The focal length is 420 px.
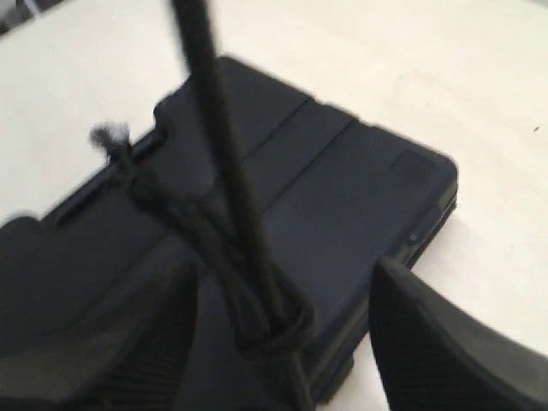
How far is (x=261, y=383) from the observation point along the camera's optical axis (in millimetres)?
192

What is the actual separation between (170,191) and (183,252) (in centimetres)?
4.6

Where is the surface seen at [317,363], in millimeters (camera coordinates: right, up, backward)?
(20, -78, -191)

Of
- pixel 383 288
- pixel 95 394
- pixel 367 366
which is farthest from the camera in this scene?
pixel 367 366

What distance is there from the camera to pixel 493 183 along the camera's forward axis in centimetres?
29.8

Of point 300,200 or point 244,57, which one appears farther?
point 244,57

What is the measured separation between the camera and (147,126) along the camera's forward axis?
0.393m

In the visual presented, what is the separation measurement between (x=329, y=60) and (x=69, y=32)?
32.7 cm

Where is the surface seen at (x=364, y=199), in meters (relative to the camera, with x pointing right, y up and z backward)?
(0.052, -0.006, -0.241)

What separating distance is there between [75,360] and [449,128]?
0.325 metres

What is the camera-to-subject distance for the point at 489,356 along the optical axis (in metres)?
0.069

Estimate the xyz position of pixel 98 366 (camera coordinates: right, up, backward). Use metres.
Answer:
(-0.025, -0.026, -0.062)

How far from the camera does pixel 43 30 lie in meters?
0.530

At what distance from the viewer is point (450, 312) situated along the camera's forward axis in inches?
3.46

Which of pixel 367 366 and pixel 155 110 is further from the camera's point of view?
pixel 155 110

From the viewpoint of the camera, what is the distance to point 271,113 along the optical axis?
297mm

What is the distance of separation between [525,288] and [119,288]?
23.4 cm

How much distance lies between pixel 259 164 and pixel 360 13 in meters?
0.257

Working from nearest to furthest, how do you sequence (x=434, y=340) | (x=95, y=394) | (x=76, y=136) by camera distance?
(x=95, y=394), (x=434, y=340), (x=76, y=136)

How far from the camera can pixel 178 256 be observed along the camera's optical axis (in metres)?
0.237

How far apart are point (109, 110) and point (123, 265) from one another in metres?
0.227

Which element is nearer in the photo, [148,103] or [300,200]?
[300,200]

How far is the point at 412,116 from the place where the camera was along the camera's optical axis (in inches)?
13.66
